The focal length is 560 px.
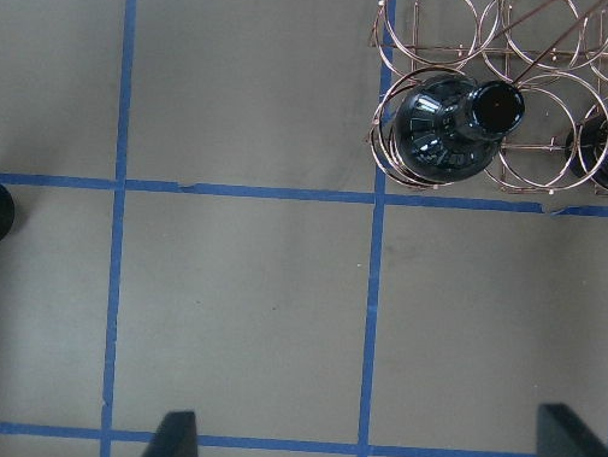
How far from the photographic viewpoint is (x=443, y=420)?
1.742ft

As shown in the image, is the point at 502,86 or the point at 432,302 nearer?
the point at 502,86

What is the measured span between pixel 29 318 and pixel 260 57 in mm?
331

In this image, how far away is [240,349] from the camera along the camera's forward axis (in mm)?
536

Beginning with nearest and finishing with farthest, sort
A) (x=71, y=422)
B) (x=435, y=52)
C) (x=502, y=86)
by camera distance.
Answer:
(x=502, y=86), (x=435, y=52), (x=71, y=422)

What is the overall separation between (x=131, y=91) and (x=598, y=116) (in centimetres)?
41.0

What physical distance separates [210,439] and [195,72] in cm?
34.8

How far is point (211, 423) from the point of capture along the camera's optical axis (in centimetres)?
54.1

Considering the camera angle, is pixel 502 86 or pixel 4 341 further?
pixel 4 341

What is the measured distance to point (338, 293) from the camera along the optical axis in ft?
1.735

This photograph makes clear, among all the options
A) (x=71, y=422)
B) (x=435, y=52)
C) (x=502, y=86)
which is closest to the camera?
(x=502, y=86)

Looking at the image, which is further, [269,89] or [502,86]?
[269,89]

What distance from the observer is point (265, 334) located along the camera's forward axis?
0.534 metres

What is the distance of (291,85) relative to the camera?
51.9cm

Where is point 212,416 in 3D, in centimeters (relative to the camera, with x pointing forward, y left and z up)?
(54.0, 8.7, -17.9)

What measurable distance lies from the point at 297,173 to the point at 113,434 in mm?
305

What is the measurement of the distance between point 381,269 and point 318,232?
69 millimetres

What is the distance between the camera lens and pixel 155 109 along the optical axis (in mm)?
526

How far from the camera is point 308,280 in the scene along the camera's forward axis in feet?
1.736

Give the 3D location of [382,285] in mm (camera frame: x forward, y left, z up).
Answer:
(527, -74, -54)

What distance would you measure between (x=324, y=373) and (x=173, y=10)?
37.0 centimetres

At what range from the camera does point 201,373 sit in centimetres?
53.8

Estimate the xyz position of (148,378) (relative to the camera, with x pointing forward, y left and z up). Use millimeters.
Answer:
(540, 147, -142)
